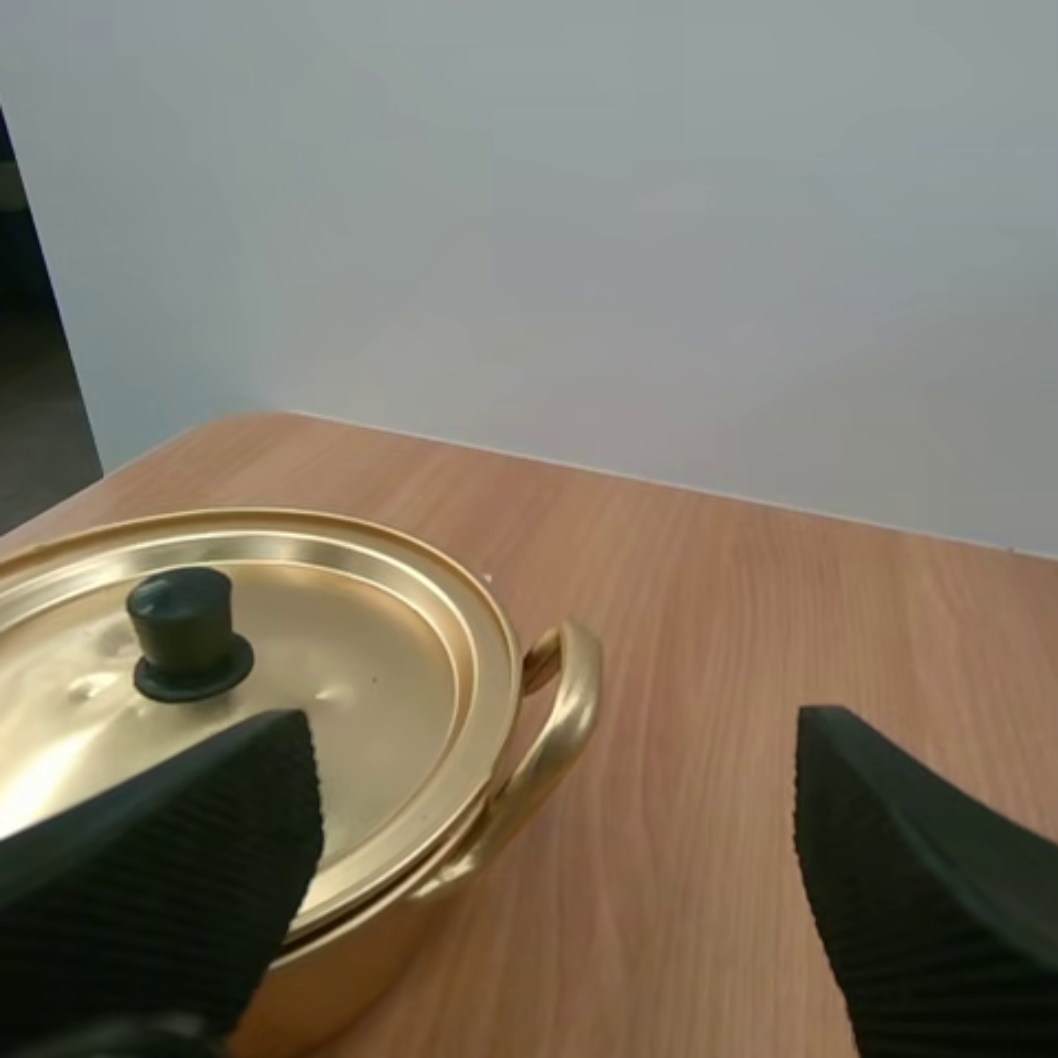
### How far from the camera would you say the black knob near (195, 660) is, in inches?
8.4 inches.

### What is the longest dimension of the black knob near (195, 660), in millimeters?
33 millimeters.

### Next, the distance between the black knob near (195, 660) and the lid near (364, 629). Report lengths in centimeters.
4.5 centimeters.

